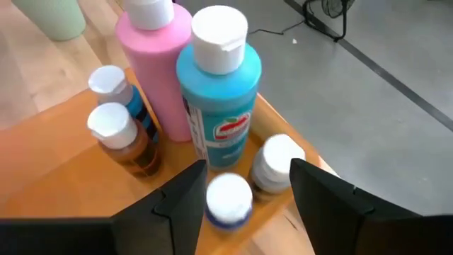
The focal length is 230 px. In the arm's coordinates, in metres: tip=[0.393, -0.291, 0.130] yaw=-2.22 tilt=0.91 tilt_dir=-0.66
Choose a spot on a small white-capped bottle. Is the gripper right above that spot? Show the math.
Small white-capped bottle: at (228, 200)
Going straight down, the gripper lands at: (247, 186)
Error right in the picture ~ -0.011 m
Error up in the picture ~ -0.008 m
Picture right, in the arm's axes = (cos(yaw), sin(yaw)) = (cos(-2.22), sin(-2.22)) = (-0.605, -0.797)
Picture up, in the arm's axes = (-sin(yaw), cos(yaw)) = (0.797, -0.605)
Move = error right * picture right + error up * picture up = -0.011 * (-0.605, -0.797) + (-0.008) * (0.797, -0.605) = (0.000, 0.014) m
Target = tip + move = (0.393, -0.291) + (0.000, 0.014) = (0.393, -0.277) m
Length of the move = sqrt(0.000**2 + 0.014**2) = 0.014 m
Lined up (within 0.02 m)? 0.014 < 0.02, so yes
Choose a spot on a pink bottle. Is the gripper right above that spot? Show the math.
Pink bottle: at (159, 64)
Going straight down, the gripper lands at: (247, 186)
Error right in the picture ~ -0.056 m
Error up in the picture ~ 0.067 m
Picture right, in the arm's axes = (cos(yaw), sin(yaw)) = (cos(-2.22), sin(-2.22)) = (-0.605, -0.797)
Picture up, in the arm's axes = (-sin(yaw), cos(yaw)) = (0.797, -0.605)
Move = error right * picture right + error up * picture up = -0.056 * (-0.605, -0.797) + 0.067 * (0.797, -0.605) = (0.087, 0.004) m
Target = tip + move = (0.393, -0.291) + (0.087, 0.004) = (0.480, -0.287) m
Length of the move = sqrt(0.087**2 + 0.004**2) = 0.087 m
Lined up (within 0.02 m)? 0.087 >= 0.02, so no
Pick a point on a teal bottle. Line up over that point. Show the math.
Teal bottle: at (221, 92)
Going straight down, the gripper lands at: (247, 186)
Error right in the picture ~ -0.015 m
Error up in the picture ~ 0.039 m
Picture right, in the arm's axes = (cos(yaw), sin(yaw)) = (cos(-2.22), sin(-2.22)) = (-0.605, -0.797)
Picture up, in the arm's axes = (-sin(yaw), cos(yaw)) = (0.797, -0.605)
Move = error right * picture right + error up * picture up = -0.015 * (-0.605, -0.797) + 0.039 * (0.797, -0.605) = (0.040, -0.012) m
Target = tip + move = (0.393, -0.291) + (0.040, -0.012) = (0.433, -0.303) m
Length of the move = sqrt(0.040**2 + (-0.012)**2) = 0.042 m
Lined up to begin with (within 0.02 m)? 0.042 >= 0.02, so no
